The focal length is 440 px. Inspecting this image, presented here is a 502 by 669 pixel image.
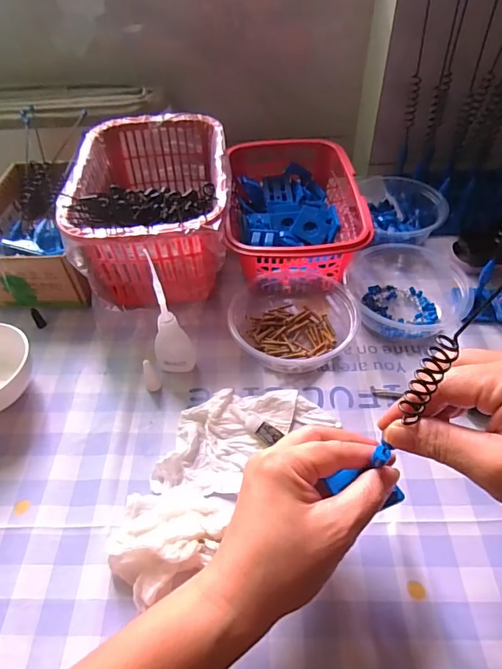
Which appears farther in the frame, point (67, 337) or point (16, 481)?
point (67, 337)

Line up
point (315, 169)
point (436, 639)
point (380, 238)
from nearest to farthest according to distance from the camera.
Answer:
point (436, 639) < point (380, 238) < point (315, 169)

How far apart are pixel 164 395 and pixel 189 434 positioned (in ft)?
0.181

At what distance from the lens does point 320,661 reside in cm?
27.0

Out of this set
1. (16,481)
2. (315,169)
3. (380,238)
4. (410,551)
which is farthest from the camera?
(315,169)

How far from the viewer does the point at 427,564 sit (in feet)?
0.988

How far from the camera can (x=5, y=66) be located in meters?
0.689

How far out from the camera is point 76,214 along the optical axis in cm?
41.8

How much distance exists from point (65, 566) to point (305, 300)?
313mm

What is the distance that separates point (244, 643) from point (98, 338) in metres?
0.309

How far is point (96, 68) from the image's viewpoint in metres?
0.722

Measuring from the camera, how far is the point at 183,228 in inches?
14.81

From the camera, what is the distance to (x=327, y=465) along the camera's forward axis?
10.07 inches

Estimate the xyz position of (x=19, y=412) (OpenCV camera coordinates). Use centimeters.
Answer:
(-20.6, 6.9, 39.4)

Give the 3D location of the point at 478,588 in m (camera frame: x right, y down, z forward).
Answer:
(0.149, 0.167, 0.290)

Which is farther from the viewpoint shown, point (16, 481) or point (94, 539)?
point (16, 481)

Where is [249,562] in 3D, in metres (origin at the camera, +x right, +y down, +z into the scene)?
(-0.001, 0.116, 0.226)

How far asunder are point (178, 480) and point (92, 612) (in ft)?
0.326

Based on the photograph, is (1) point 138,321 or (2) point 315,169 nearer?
(1) point 138,321

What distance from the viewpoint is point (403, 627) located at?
27.8 cm

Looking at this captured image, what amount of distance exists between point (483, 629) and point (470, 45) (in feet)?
1.833

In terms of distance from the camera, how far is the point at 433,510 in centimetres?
32.5

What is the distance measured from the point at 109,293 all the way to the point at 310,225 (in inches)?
9.68
